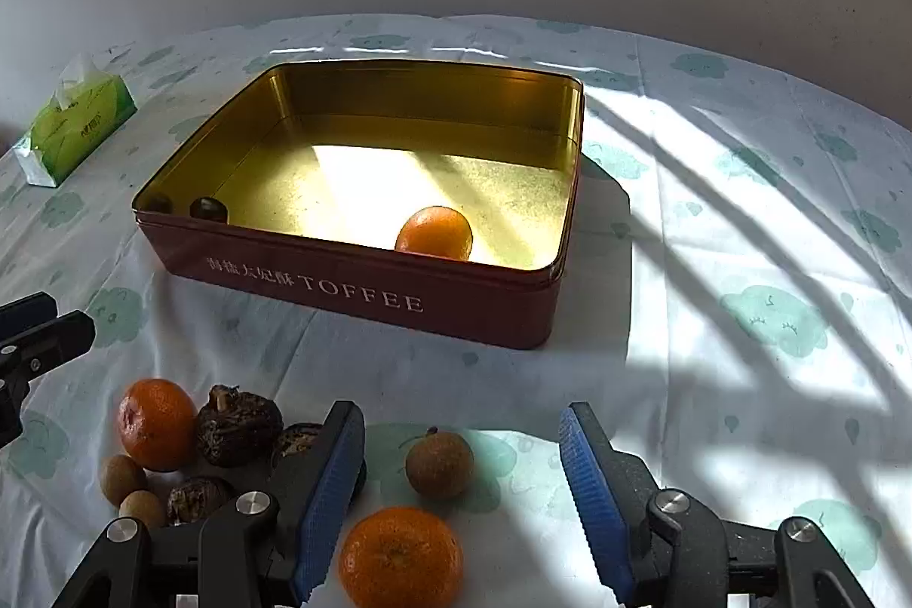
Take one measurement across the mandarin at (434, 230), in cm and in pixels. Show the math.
Real size ≈ 3.3 cm
Endpoints: (403, 225), (472, 236)
Apparent size = √((472 - 403)² + (236 - 225)²) = 70 px
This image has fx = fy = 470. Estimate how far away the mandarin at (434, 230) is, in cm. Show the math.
Distance from the camera = focal length · real size / apparent size = 470 · 3.3 / 70 = 22.2 cm
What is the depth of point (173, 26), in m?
0.691
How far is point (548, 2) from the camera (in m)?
0.539
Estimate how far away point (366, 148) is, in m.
0.307
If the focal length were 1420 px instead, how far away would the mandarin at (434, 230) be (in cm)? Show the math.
Distance from the camera = focal length · real size / apparent size = 1420 · 3.3 / 70 = 66.9 cm
